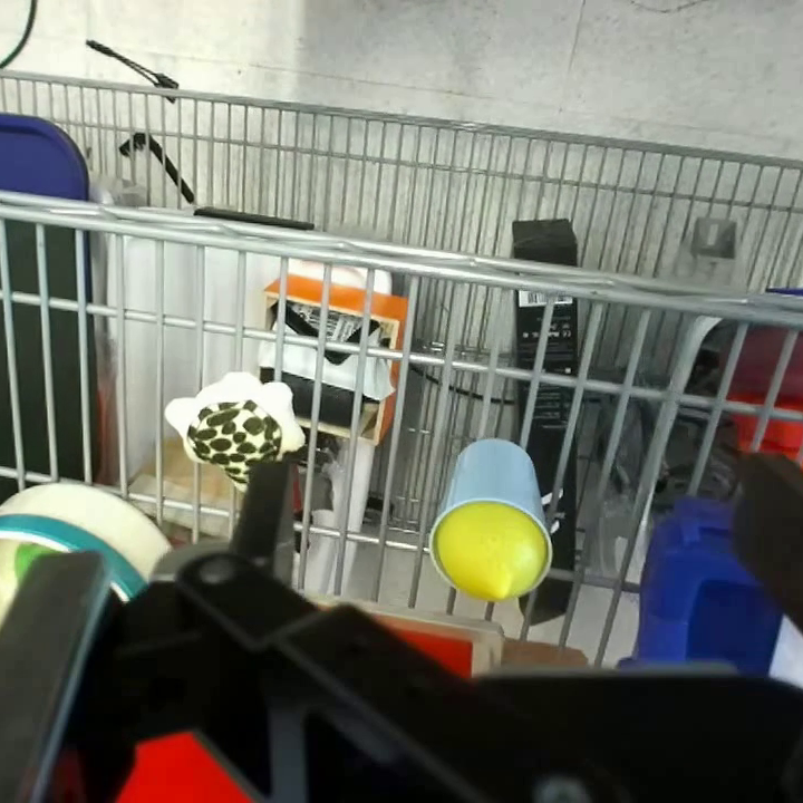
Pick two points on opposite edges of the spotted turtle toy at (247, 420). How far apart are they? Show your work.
Real size: about 5.6 cm
Endpoints: (189, 456), (291, 395)
Apparent size = sqrt((291 - 189)^2 + (456 - 395)^2) = 119 px
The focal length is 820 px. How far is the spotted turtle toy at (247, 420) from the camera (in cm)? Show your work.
Depth = focal length * real size / apparent size = 820 * 5.6 / 119 = 38.6 cm
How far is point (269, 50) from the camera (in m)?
1.007
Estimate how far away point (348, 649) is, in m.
0.091
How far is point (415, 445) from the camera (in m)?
1.124
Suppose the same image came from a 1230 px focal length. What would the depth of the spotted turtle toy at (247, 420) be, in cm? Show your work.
Depth = focal length * real size / apparent size = 1230 * 5.6 / 119 = 57.9 cm
